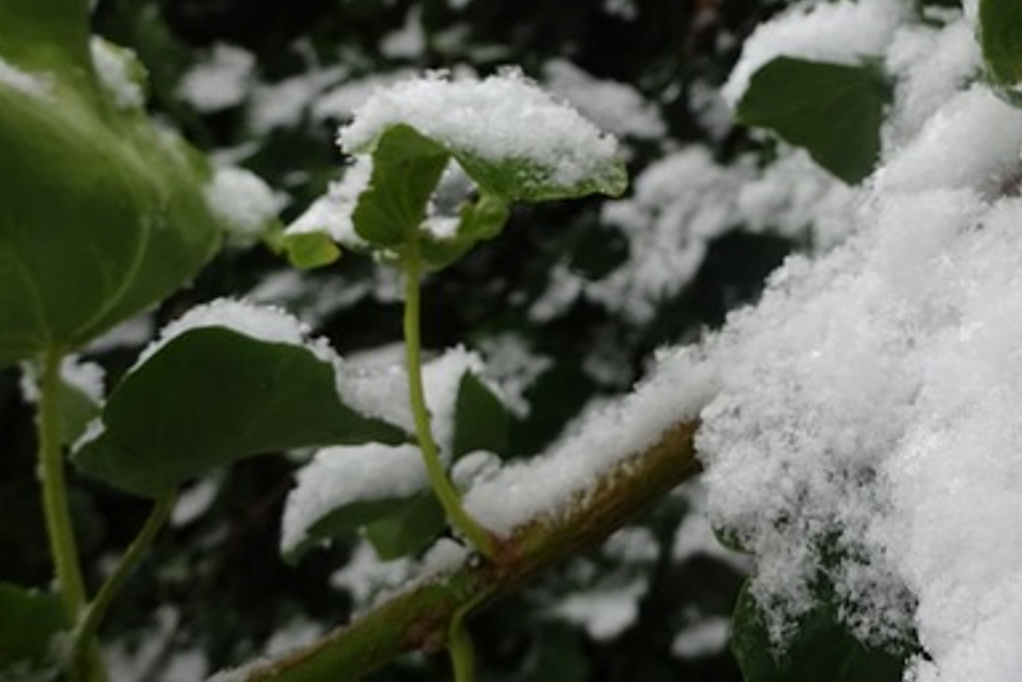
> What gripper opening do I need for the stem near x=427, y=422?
0.2 centimeters.
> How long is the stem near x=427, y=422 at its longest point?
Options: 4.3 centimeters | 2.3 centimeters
4.3 centimeters
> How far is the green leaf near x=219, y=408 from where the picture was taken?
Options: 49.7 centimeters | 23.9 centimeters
23.9 centimeters
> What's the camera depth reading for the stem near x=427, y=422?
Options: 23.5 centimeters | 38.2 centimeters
23.5 centimeters
